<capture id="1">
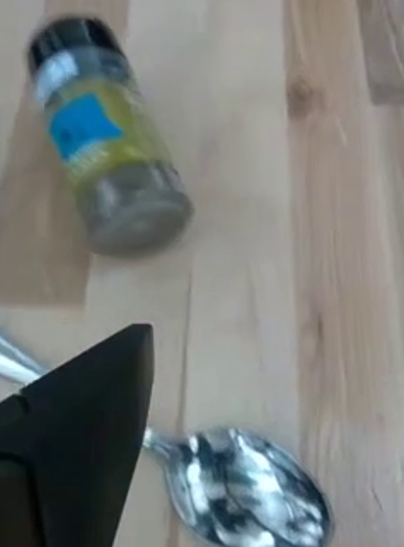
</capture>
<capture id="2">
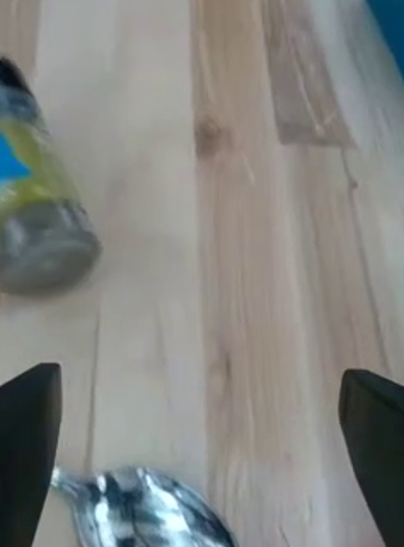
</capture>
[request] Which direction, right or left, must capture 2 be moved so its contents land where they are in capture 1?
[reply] right
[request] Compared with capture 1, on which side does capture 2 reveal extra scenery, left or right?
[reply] right
